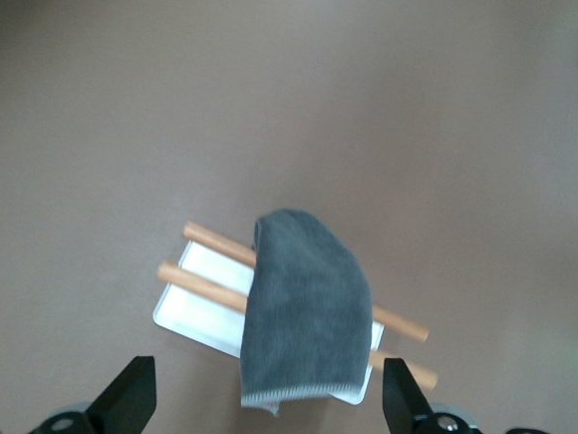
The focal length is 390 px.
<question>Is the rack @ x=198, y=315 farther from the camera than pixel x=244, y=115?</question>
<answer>no</answer>
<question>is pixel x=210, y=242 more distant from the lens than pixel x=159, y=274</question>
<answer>yes</answer>
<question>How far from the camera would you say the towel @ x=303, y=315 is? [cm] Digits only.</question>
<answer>28.3</answer>
